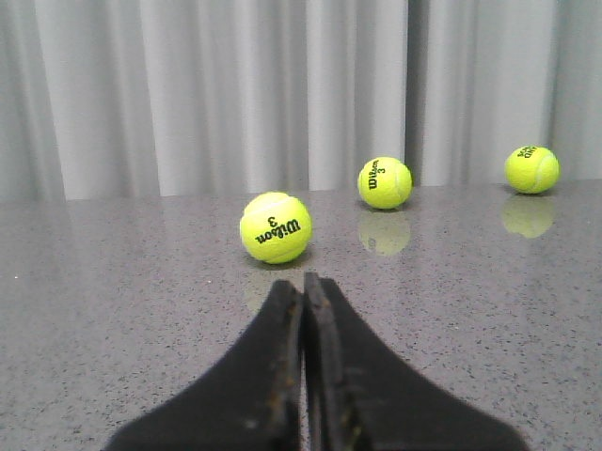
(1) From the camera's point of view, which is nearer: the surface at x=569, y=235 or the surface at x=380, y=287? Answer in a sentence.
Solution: The closer one is the surface at x=380, y=287.
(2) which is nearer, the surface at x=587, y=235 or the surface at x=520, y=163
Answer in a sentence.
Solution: Pretty sure it's the surface at x=587, y=235.
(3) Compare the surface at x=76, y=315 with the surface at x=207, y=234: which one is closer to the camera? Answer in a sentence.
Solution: The surface at x=76, y=315 is closest.
